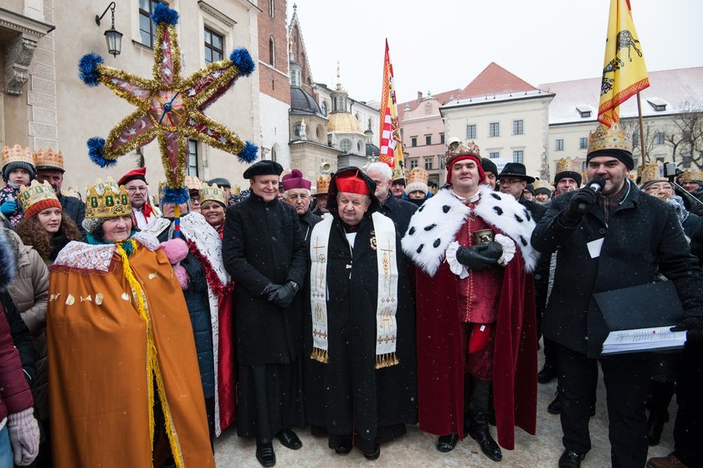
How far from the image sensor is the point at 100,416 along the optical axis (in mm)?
2361

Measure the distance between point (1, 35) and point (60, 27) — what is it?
214 cm

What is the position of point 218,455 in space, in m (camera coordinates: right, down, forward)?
(-1.11, 1.85, 3.21)

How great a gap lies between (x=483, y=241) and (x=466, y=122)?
42554mm

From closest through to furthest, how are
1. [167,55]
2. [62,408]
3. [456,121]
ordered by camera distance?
[62,408], [167,55], [456,121]

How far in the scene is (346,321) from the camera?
311cm

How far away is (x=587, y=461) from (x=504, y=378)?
3.15 ft

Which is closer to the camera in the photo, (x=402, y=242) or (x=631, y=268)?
(x=631, y=268)

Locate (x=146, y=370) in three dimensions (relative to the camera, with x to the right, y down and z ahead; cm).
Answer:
(-131, 88, 248)

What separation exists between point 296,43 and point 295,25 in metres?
2.28

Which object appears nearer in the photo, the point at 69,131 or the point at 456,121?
the point at 69,131

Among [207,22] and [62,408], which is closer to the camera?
[62,408]

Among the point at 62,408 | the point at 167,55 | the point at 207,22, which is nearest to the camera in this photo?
the point at 62,408

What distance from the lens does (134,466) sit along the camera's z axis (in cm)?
238

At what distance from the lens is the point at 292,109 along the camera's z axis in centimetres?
3666

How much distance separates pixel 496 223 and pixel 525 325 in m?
0.92

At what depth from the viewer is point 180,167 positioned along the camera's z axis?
2.96 m

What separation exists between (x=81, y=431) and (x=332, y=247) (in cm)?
203

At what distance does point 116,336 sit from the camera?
2381 mm

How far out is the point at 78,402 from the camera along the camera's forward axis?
7.75 ft

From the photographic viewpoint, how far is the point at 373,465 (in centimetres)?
305

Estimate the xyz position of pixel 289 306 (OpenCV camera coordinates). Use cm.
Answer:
(-53, 62, 328)

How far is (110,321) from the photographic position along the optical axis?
2393 mm
